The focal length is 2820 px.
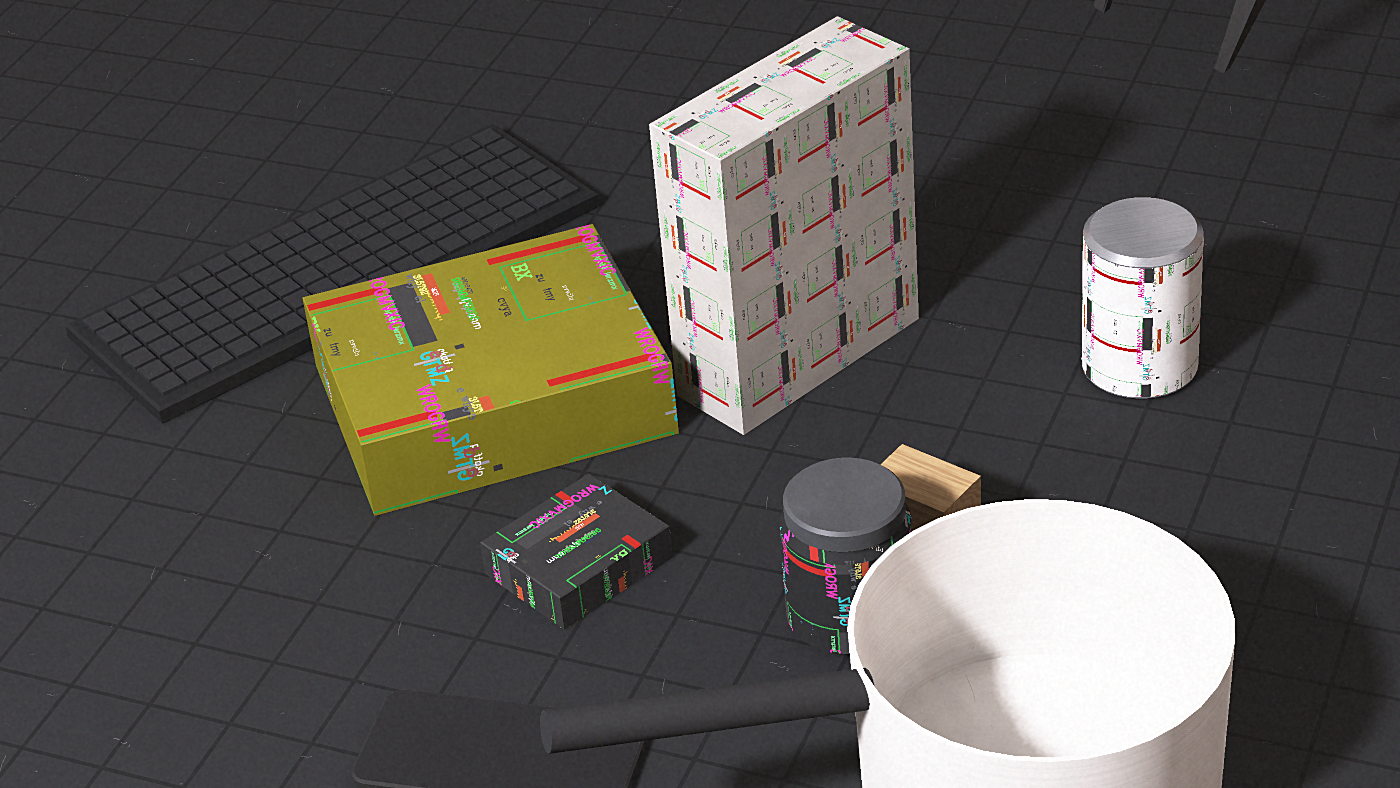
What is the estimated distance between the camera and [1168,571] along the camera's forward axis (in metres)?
1.525

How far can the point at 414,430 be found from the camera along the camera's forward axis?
5.668 feet

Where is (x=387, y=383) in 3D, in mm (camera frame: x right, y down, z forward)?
(-196, -7, 1767)

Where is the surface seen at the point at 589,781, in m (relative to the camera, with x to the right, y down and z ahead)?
(-0.061, 0.213, 1.550)

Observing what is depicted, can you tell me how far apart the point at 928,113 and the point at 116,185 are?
60.0 cm

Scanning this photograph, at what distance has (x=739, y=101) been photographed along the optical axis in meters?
1.711

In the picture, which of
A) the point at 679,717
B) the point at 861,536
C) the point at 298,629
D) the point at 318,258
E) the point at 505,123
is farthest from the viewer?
the point at 505,123

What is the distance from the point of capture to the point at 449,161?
80.29 inches

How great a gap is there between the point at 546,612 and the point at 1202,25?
2.573 ft

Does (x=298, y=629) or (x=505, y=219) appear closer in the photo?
(x=298, y=629)

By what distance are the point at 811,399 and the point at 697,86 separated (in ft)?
1.302

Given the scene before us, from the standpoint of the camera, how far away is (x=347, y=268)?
6.371 ft

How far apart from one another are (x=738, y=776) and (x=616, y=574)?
6.74 inches

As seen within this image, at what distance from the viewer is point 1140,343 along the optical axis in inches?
69.20

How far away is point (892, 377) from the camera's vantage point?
1.827m

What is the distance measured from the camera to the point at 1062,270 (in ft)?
6.252

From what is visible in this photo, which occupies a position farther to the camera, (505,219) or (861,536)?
(505,219)

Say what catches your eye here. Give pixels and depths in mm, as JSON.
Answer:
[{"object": "pot", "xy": [999, 661], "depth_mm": 1606}]
